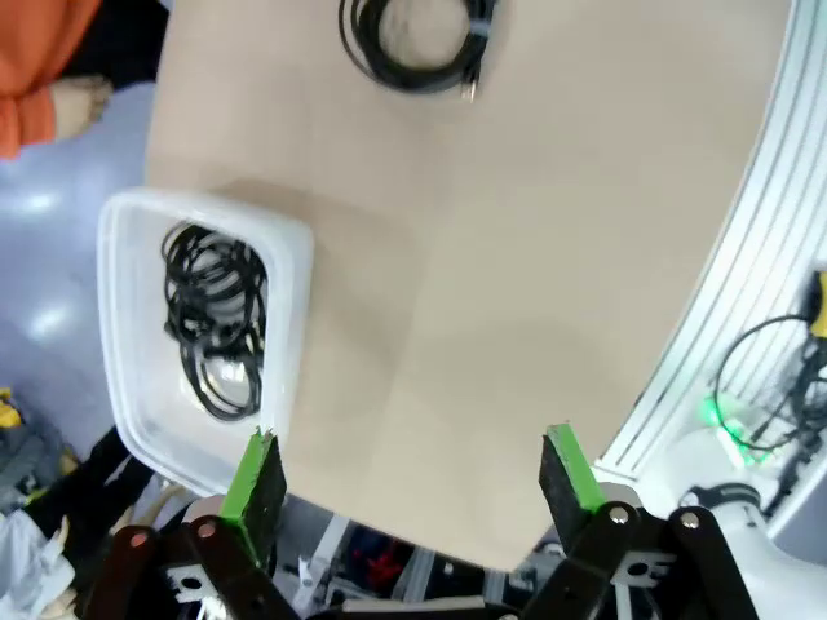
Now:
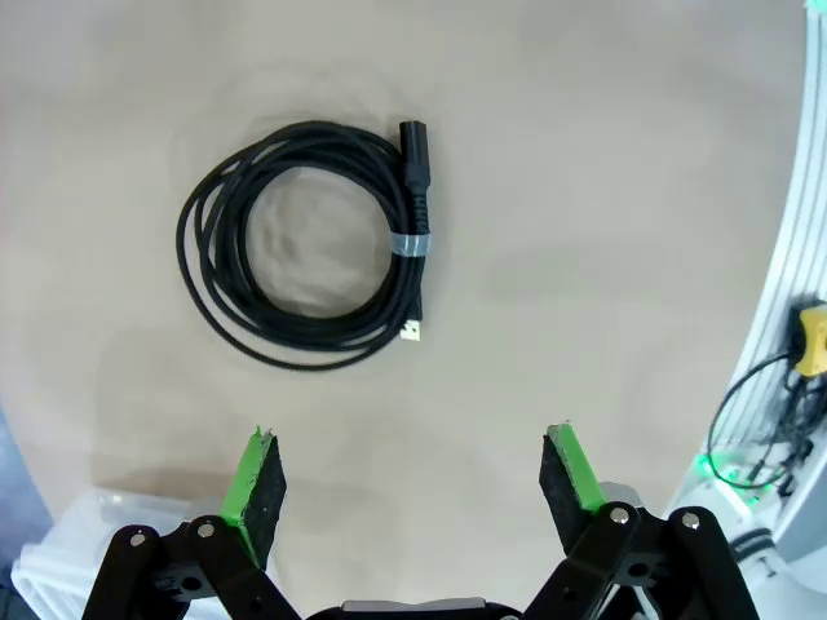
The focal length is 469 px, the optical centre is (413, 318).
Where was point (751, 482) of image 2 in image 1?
[753, 442]
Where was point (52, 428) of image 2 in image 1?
[184, 137]
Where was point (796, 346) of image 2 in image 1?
[814, 307]
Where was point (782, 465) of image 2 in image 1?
[785, 436]
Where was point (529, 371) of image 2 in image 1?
[545, 151]
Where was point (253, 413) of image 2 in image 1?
[344, 137]
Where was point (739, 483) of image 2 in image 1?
[742, 440]
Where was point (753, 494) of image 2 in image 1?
[753, 454]
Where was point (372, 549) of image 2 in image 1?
[390, 299]
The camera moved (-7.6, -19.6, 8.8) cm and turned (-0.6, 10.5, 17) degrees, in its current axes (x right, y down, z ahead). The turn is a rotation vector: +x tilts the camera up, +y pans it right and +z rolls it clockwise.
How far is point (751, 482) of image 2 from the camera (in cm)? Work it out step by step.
Same point in image 1: (753, 442)
Lens distortion: too large to triangulate
Depth ≈ 51.7 cm
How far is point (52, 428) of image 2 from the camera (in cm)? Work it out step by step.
Same point in image 1: (184, 137)
Lens distortion: too large to triangulate
Depth ≈ 29.3 cm
